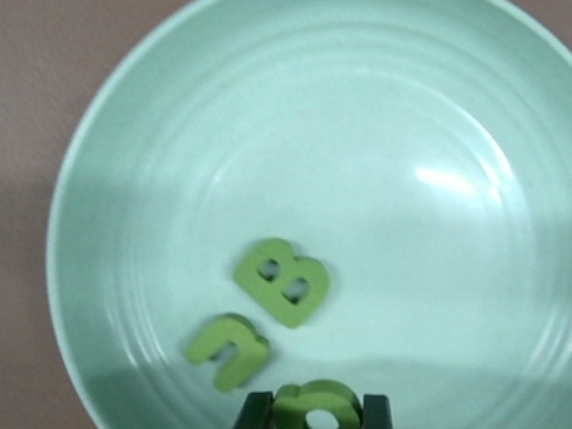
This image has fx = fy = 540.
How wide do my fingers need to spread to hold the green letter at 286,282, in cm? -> 2.9 cm
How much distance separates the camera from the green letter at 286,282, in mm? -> 187 mm
